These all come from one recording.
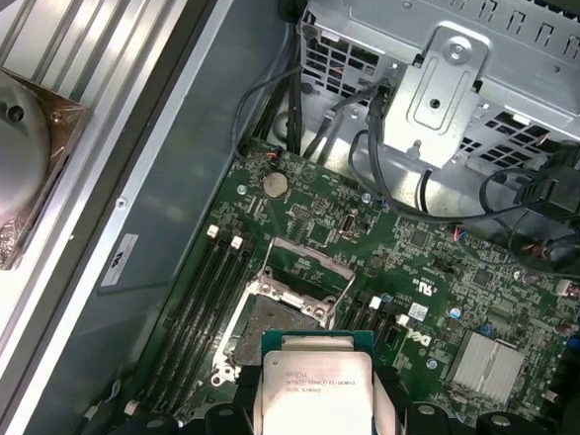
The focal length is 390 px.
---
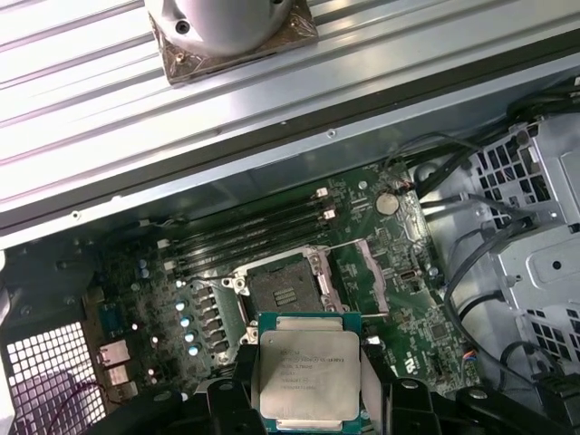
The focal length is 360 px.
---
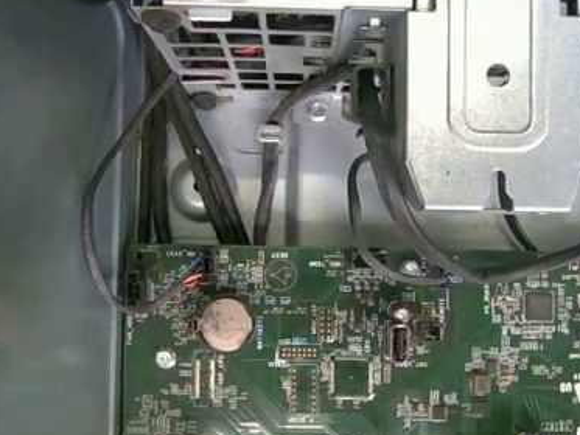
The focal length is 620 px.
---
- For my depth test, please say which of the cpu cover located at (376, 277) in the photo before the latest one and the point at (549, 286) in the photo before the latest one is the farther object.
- It's the cpu cover located at (376, 277) in the photo before the latest one.
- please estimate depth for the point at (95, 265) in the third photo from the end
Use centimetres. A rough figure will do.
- It's roughly 17 cm from the lens.
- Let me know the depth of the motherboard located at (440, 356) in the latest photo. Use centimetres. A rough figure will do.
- I'd estimate 24 cm.
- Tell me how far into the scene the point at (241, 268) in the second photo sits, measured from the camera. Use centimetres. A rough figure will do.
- 33 cm.
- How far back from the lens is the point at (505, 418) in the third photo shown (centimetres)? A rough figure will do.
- Somewhere near 24 cm.
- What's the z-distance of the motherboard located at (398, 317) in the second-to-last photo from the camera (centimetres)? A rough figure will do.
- The motherboard located at (398, 317) in the second-to-last photo sits about 32 cm away.
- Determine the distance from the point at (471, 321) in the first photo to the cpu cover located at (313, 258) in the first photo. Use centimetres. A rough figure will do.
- Approximately 13 cm.
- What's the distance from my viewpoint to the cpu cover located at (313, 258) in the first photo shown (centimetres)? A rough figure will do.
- Close to 31 cm.
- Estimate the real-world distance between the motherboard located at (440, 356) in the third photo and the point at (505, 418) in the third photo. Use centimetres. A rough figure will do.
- Best guess: 4 cm.
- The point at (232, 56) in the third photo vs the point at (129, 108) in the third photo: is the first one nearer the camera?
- yes
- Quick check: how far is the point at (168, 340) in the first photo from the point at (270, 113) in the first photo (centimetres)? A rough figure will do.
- Somewhere around 20 cm.
